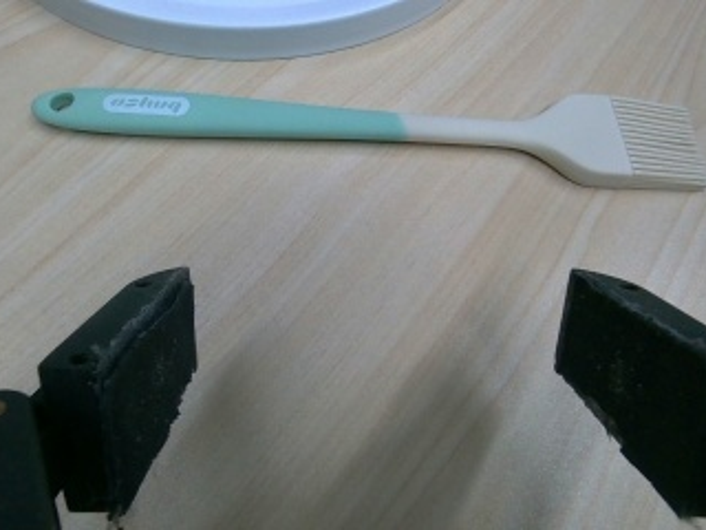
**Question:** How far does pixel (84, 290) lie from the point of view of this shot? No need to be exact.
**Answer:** about 0.12 m

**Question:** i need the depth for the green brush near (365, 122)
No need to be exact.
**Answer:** about 0.14 m

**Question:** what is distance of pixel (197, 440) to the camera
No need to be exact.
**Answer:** about 0.11 m

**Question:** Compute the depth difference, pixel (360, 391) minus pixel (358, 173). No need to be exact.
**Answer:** about -0.03 m

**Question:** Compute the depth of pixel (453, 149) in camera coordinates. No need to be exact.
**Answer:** about 0.15 m

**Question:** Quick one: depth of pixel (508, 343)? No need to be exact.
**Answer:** about 0.13 m

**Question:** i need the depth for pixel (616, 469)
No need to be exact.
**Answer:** about 0.11 m

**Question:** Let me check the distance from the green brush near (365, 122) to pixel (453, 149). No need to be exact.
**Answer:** about 0.03 m

